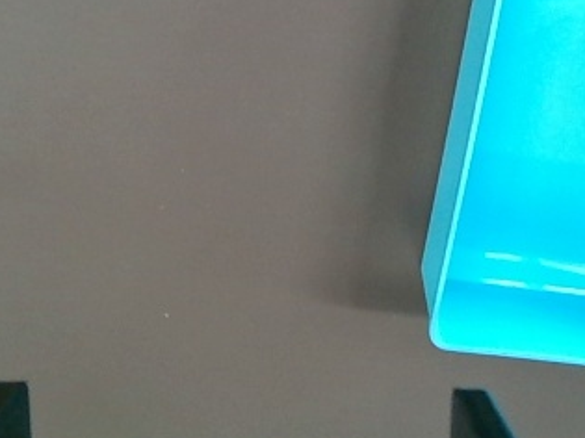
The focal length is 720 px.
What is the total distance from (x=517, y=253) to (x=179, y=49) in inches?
12.61

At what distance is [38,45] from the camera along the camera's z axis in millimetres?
547

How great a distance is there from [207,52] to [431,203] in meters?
0.22

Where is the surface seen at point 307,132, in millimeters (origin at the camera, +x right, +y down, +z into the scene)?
(12, -69, 568)

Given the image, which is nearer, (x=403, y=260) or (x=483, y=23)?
(x=483, y=23)

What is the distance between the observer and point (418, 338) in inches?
24.76

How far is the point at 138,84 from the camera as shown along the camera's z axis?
0.56m

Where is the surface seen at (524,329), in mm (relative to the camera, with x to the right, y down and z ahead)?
(172, 81, 542)

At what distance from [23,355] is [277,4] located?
0.37m

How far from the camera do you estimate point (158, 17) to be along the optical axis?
53.8 cm

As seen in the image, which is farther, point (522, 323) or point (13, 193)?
point (13, 193)

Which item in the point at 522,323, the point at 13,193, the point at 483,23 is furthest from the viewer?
the point at 13,193

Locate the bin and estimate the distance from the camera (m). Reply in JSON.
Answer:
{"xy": [467, 158], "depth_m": 0.455}

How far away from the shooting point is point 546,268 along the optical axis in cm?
60.2

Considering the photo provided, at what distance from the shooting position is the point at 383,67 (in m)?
0.55

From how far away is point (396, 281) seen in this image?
0.61 m

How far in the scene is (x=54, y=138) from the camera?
0.57m

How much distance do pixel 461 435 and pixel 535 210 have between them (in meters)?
0.48
